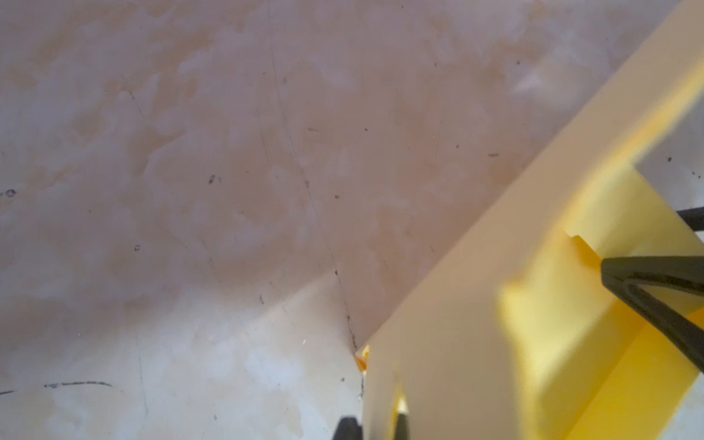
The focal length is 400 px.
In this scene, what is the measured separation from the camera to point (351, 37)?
0.696 ft

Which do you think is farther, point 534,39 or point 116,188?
point 534,39

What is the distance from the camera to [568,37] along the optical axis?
244 mm

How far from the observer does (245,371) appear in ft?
0.599

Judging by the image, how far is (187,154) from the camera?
18.8 cm

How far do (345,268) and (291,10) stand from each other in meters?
0.126

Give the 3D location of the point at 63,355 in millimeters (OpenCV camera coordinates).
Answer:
(-115, 51, 169)

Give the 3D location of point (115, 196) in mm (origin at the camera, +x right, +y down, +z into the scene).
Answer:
(-102, -10, 180)

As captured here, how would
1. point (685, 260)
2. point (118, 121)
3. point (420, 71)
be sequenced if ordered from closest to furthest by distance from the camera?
point (685, 260) → point (118, 121) → point (420, 71)

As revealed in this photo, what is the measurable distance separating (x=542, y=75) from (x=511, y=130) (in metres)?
0.042

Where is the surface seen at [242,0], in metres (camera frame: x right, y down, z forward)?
(-0.054, -0.102, 0.202)

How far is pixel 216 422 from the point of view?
0.178 metres

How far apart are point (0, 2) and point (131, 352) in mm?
151

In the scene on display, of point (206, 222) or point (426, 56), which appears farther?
point (426, 56)

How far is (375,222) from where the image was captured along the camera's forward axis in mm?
203

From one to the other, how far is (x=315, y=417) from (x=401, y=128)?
139 millimetres

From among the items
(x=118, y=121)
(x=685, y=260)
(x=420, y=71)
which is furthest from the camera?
(x=420, y=71)

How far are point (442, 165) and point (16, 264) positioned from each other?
7.66 inches

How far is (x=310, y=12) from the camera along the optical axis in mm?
209

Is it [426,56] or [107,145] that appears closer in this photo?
[107,145]

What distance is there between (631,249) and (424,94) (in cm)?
12.9

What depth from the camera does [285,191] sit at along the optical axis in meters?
0.196

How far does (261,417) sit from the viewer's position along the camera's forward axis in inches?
7.15
